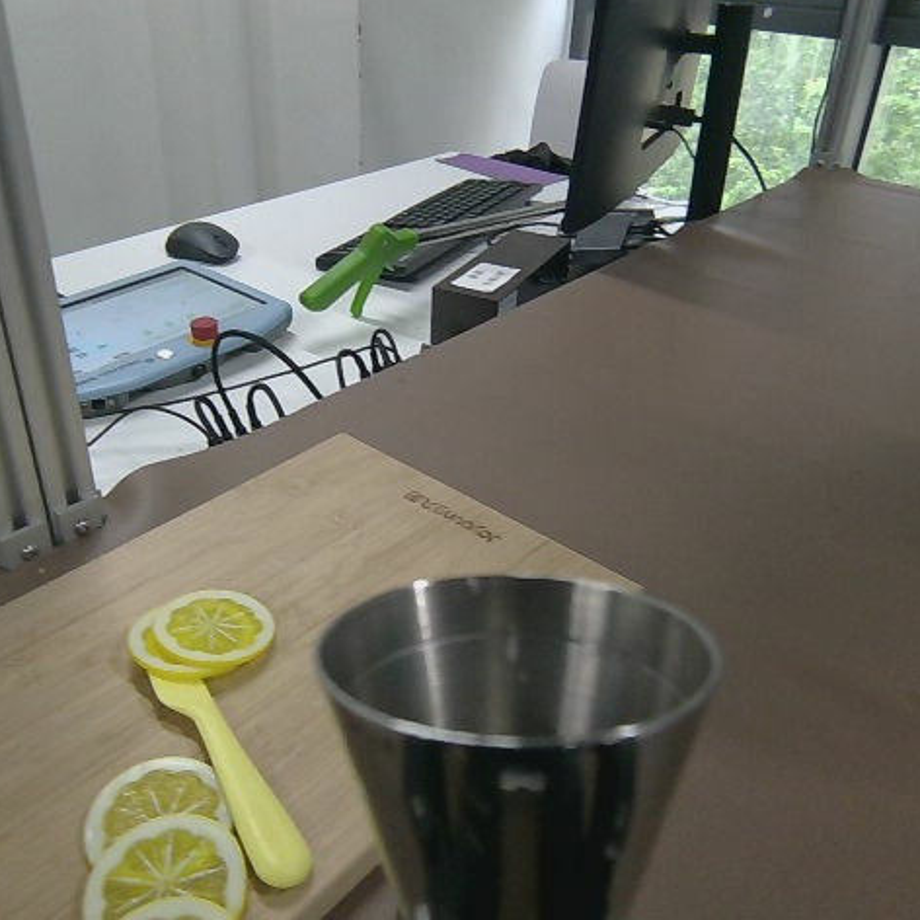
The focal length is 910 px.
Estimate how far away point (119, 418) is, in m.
0.841
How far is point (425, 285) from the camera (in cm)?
115.8
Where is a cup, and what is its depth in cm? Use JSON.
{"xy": [527, 804], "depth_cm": 17.3}
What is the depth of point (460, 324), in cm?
98.9
